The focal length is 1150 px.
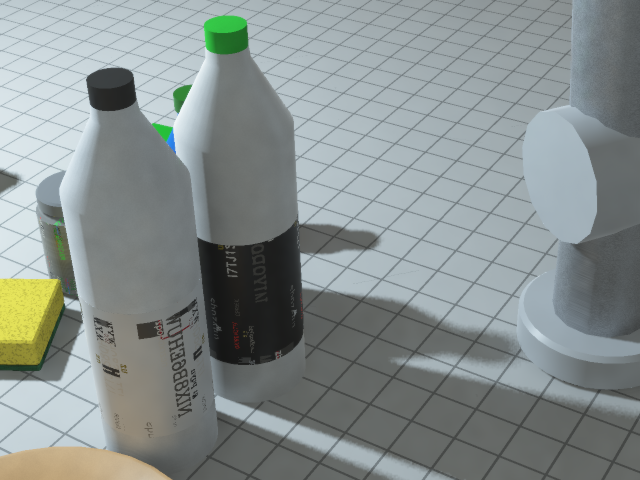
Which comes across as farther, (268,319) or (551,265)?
(551,265)

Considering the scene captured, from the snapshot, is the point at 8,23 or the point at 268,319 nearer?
the point at 268,319

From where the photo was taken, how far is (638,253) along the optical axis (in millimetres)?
891

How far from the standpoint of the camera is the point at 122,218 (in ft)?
2.425

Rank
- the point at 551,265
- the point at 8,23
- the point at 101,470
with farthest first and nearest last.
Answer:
the point at 8,23
the point at 551,265
the point at 101,470

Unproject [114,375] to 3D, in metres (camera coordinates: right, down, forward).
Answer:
(-0.146, 0.097, 0.819)

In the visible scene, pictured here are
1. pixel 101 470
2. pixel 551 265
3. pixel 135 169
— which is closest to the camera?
pixel 135 169

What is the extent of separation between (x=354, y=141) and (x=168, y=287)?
542mm

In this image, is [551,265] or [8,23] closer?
[551,265]

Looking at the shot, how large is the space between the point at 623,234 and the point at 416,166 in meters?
0.387

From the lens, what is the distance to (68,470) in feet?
2.803

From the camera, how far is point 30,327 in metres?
0.971

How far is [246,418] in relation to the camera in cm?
91.9

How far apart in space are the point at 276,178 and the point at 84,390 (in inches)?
10.46

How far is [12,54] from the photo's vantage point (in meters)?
1.501

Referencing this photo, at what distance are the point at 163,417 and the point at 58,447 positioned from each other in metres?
0.091

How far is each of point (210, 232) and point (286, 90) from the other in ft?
1.888

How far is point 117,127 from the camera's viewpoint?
73.3cm

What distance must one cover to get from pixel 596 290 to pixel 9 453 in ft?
1.568

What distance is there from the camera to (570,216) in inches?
34.14

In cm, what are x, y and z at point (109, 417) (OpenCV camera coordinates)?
(-15.6, 13.2, 85.3)

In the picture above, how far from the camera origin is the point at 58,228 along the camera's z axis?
39.88 inches

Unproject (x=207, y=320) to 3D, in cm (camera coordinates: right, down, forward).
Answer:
(-8.8, 6.3, 90.1)
